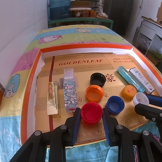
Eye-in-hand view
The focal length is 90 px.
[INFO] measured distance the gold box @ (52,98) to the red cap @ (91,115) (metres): 0.065
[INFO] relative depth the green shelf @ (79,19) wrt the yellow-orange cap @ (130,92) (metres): 0.718
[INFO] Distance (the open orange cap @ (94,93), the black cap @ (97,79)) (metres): 0.031
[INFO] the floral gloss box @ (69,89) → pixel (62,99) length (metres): 0.026
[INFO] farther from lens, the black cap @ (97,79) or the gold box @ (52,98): black cap
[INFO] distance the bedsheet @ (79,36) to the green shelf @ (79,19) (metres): 0.718
